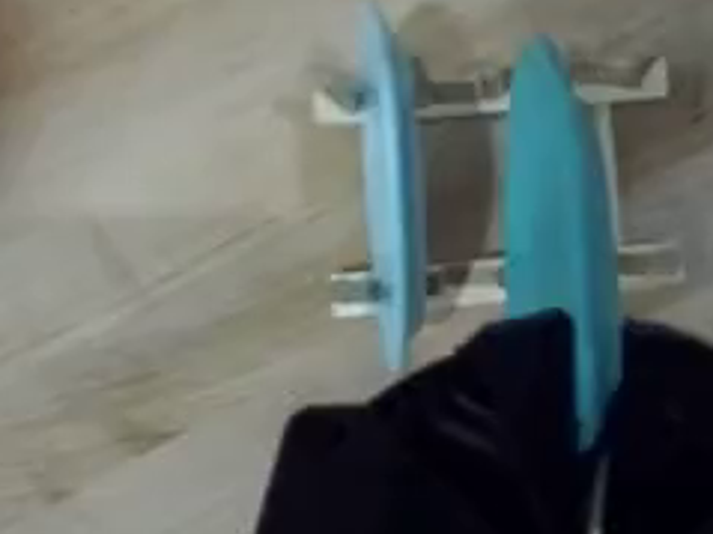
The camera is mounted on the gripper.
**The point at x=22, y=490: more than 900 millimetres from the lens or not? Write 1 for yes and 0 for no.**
0

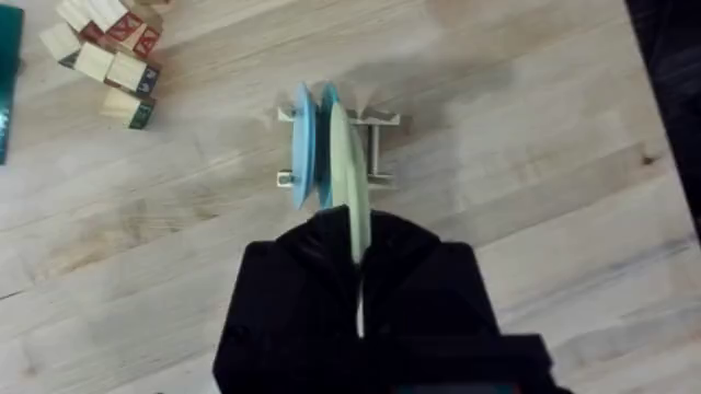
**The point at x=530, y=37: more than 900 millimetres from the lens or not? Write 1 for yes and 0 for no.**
0

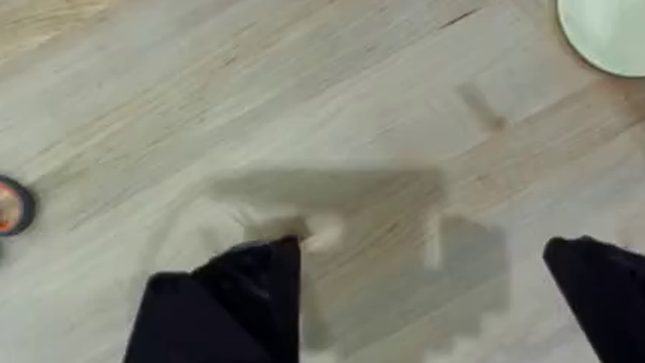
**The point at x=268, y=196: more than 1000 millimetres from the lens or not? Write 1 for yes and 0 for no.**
0

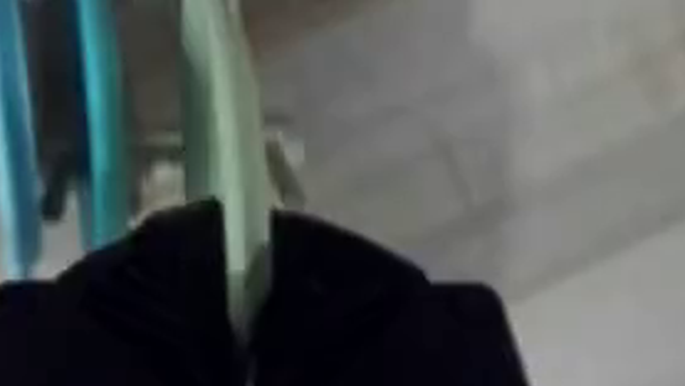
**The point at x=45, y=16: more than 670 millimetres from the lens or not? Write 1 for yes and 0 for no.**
0

